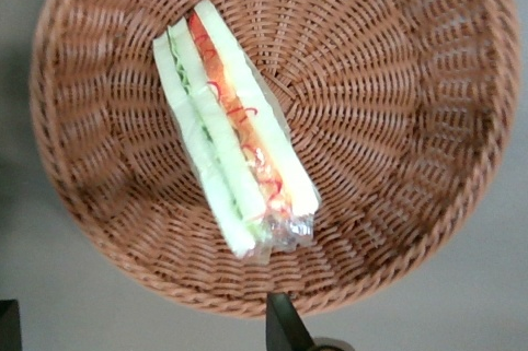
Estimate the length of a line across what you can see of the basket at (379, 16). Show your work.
Actual span: about 29.5 cm
Opposite edges: (30, 101), (516, 101)
Span in pixels = 516 - 30 = 486 px
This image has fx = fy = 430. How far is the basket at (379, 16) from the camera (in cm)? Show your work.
Distance = focal length * actual span / span in pixels = 430 * 29.5 / 486 = 26.1 cm
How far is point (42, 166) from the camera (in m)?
0.324
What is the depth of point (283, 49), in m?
0.287
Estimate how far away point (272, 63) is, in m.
0.290
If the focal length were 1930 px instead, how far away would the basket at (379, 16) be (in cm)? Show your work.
Distance = focal length * actual span / span in pixels = 1930 * 29.5 / 486 = 117.2 cm
